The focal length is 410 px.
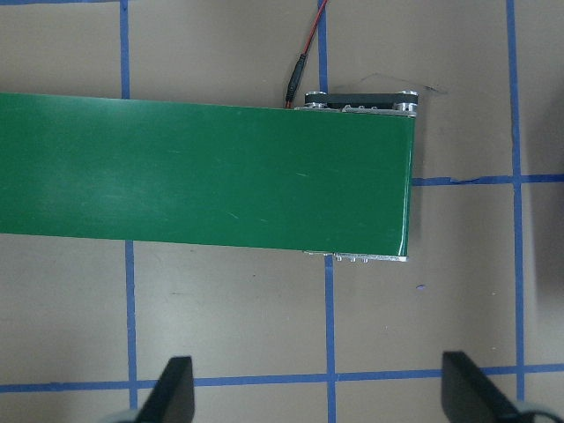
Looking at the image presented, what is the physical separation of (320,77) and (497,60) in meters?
0.225

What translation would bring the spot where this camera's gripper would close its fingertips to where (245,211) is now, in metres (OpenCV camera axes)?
(-0.056, -0.058, 0.276)

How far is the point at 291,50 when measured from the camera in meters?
0.506

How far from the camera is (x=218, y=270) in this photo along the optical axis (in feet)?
1.658

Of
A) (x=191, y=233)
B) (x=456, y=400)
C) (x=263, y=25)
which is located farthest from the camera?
(x=263, y=25)

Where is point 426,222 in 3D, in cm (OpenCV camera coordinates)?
(17.6, 1.7, 51.2)

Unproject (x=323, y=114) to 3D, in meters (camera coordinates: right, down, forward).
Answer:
(0.039, -0.101, 0.436)

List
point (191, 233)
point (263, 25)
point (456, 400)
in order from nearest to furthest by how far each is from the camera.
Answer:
1. point (456, 400)
2. point (191, 233)
3. point (263, 25)

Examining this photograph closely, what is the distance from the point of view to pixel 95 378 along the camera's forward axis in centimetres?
50.3

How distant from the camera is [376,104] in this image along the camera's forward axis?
17.67 inches

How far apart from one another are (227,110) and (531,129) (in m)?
0.382

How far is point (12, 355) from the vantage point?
1.640ft

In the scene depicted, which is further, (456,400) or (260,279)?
(260,279)

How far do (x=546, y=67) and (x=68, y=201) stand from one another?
593 mm

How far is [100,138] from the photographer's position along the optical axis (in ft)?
1.419

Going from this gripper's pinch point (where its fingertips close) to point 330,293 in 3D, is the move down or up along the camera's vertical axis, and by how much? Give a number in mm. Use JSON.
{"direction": "down", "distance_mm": 45}

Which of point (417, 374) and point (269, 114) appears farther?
point (417, 374)

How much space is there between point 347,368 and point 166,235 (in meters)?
0.278

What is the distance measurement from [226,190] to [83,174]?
6.00 inches

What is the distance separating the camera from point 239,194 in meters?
0.436

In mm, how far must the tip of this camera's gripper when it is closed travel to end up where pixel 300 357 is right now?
372

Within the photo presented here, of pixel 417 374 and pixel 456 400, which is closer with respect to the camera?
pixel 456 400

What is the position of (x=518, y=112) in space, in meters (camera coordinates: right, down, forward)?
(0.293, -0.122, 0.513)

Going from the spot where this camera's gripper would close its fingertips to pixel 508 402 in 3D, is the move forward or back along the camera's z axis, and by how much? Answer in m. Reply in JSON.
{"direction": "back", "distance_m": 0.048}

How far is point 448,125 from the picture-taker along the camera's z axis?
20.15 inches

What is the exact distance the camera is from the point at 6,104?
1.410 feet

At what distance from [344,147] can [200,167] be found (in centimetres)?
15.5
